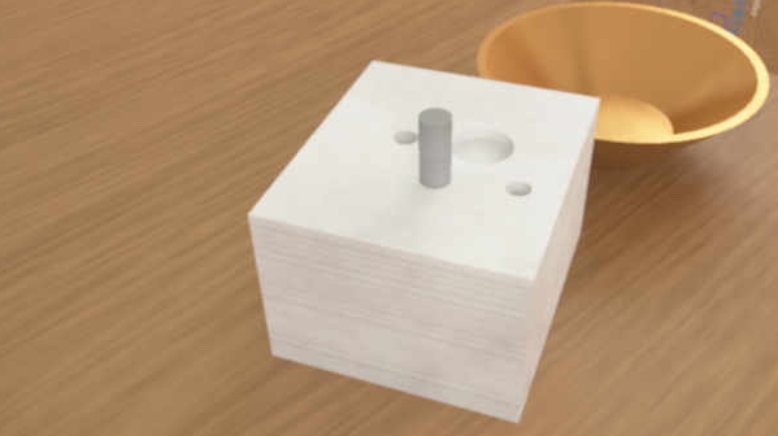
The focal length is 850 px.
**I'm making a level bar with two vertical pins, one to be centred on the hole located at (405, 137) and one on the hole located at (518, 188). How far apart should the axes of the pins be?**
4.6cm

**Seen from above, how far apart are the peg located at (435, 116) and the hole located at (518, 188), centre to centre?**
2.7cm

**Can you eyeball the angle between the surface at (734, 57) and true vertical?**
42 degrees

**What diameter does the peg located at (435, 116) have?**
1.0cm

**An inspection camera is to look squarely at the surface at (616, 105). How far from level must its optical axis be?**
90 degrees

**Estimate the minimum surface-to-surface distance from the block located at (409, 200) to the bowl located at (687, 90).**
0.8cm

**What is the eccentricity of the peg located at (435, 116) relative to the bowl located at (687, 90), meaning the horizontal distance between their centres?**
14.2cm

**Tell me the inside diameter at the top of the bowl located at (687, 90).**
11.7cm

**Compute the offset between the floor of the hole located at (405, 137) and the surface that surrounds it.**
0.5cm

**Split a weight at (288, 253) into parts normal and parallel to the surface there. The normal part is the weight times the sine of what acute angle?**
0 degrees

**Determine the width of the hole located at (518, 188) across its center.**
0.8cm

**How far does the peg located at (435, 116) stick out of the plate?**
2.3cm

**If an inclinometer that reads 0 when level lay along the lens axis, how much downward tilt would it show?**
39 degrees

